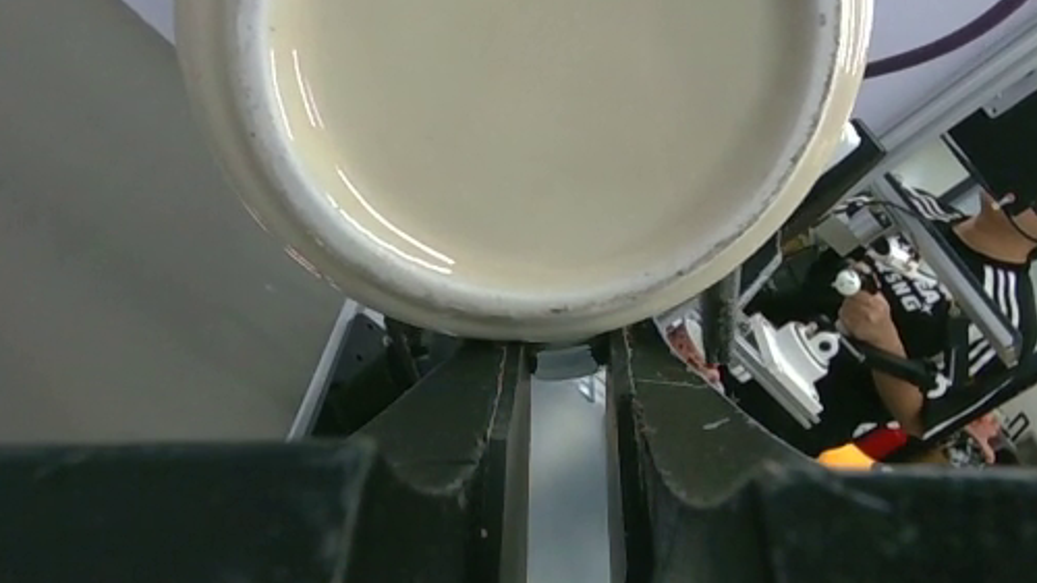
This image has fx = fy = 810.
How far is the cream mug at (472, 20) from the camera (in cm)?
9.8
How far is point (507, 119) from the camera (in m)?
0.100
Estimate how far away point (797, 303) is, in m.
1.531
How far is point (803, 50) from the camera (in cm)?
9.9
